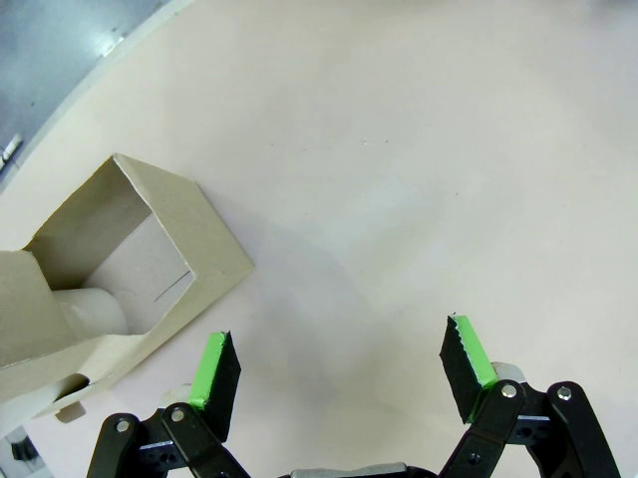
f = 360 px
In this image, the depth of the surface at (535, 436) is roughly 0.081 m.
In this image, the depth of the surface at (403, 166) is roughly 0.238 m.
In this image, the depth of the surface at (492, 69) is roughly 0.231 m.
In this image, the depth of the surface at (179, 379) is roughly 0.254 m.
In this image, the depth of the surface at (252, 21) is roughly 0.261 m.
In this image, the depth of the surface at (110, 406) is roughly 0.263 m.
